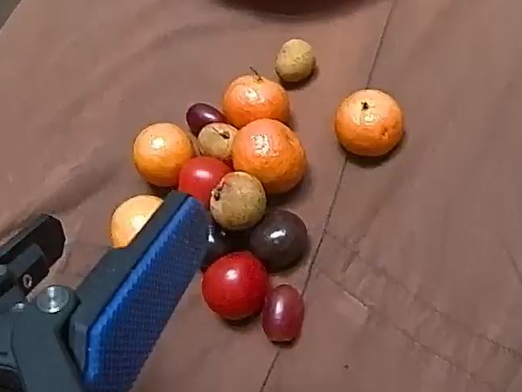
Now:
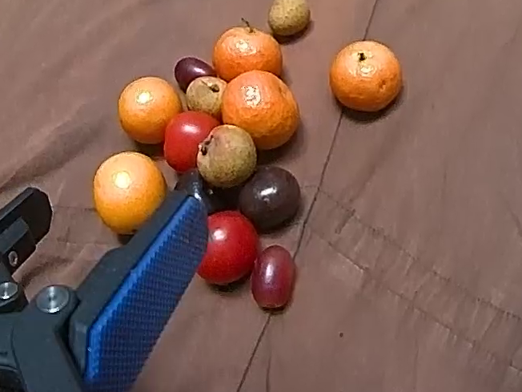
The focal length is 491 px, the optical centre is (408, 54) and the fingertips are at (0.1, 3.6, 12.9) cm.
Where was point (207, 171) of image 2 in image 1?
[220, 215]
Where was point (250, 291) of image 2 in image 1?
[261, 326]
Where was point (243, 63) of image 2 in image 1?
[252, 111]
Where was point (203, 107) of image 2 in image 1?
[215, 153]
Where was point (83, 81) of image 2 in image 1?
[97, 122]
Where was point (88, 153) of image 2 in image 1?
[104, 194]
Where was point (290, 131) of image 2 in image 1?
[297, 177]
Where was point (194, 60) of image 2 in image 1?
[204, 106]
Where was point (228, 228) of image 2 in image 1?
[240, 267]
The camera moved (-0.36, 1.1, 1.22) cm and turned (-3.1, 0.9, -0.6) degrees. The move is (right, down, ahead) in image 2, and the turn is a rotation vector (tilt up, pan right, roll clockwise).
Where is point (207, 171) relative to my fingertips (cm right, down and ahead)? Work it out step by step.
Same point in image 1: (220, 215)
Lens distortion: too large to triangulate
Depth by eye ≈ 19.4 cm
Right of the camera ≈ -8.6 cm
Down from the camera ≈ 5.0 cm
From the fingertips = (right, down, depth) - fingertips = (-8.6, 5.0, 19.4) - (0.1, 3.6, 12.9) = (-8.7, 1.4, 6.5) cm
Is that point where the fingertips would close? no
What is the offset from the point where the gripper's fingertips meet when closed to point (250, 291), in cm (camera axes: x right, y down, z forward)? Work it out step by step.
Same point in image 1: (261, 326)
Lens distortion: too large to triangulate
Depth by eye ≈ 18.9 cm
Right of the camera ≈ -6.9 cm
Down from the camera ≈ 10.3 cm
From the fingertips = (right, down, depth) - fingertips = (-6.9, 10.3, 18.9) - (0.1, 3.6, 12.9) = (-7.0, 6.7, 6.0) cm
Is that point where the fingertips would close? no
